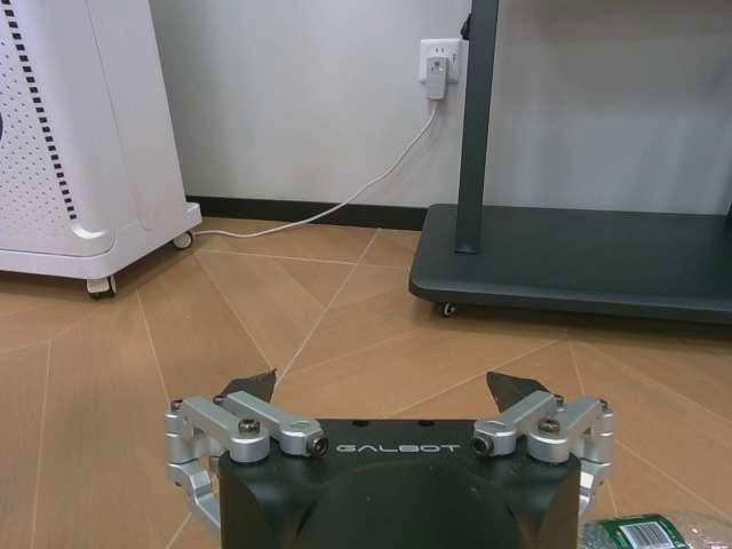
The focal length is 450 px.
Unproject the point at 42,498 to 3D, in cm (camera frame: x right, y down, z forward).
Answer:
(-32.0, 22.1, 44.6)

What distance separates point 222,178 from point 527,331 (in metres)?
0.90

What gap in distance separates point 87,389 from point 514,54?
97.5 centimetres

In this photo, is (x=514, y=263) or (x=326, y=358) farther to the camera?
(x=514, y=263)

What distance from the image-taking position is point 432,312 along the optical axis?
763 mm

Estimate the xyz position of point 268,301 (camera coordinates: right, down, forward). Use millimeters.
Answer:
(-169, 42, 812)

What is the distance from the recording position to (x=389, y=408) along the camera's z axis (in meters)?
0.55

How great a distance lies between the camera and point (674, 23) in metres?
0.83

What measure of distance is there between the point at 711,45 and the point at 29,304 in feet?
4.46

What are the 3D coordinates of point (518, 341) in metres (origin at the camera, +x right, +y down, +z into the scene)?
(0.239, 0.096, 0.676)

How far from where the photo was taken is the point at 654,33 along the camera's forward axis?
84.3cm

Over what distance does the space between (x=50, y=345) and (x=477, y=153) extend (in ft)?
2.43

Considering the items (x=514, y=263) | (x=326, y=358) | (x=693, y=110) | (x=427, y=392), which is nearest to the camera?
(x=427, y=392)

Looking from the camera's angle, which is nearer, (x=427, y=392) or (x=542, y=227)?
(x=427, y=392)

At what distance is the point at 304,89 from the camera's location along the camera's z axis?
1061mm

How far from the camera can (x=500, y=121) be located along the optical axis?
97.8 cm

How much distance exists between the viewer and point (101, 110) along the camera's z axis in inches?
28.99

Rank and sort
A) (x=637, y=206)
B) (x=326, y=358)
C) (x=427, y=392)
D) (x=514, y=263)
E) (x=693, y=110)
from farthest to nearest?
(x=637, y=206) > (x=693, y=110) > (x=514, y=263) > (x=326, y=358) > (x=427, y=392)

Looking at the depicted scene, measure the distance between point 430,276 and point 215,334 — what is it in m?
0.35

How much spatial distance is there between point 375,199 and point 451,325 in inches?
19.89

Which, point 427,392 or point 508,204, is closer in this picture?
point 427,392

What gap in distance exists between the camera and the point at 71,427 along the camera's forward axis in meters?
0.53

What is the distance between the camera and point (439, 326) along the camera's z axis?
720 millimetres
